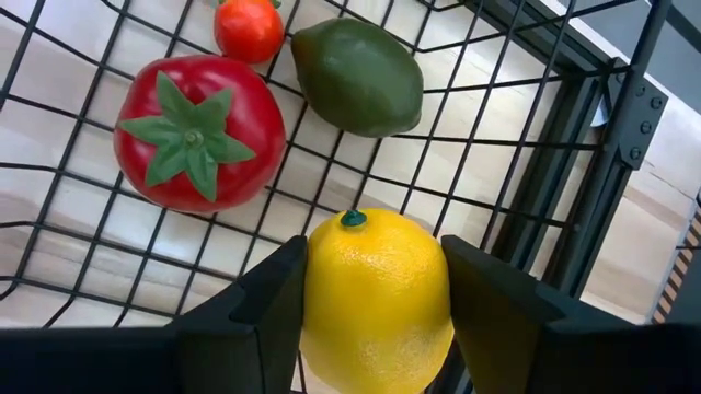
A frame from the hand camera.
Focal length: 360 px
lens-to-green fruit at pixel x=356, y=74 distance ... 166 mm
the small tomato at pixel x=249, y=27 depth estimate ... 169 mm
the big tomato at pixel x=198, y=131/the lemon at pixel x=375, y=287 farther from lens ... the big tomato
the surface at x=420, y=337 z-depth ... 90 mm
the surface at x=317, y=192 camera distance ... 216 mm
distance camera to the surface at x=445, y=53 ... 232 mm
